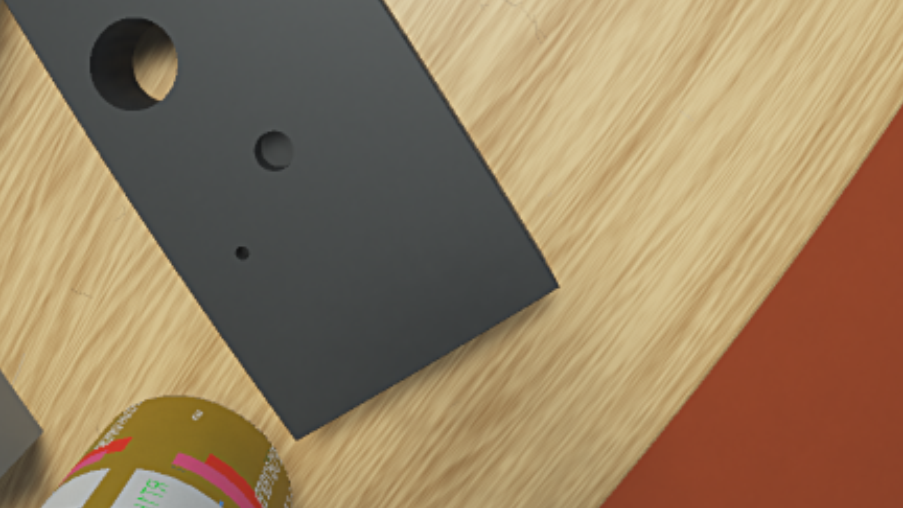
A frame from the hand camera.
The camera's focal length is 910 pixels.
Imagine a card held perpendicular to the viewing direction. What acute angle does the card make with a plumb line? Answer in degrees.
77 deg
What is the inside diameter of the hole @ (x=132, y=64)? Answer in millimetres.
26 mm
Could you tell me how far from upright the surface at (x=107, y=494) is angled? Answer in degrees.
0 deg
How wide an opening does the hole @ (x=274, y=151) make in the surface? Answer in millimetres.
11 mm
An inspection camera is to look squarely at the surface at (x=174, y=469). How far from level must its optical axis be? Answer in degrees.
0 deg
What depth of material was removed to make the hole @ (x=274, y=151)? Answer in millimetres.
10 mm
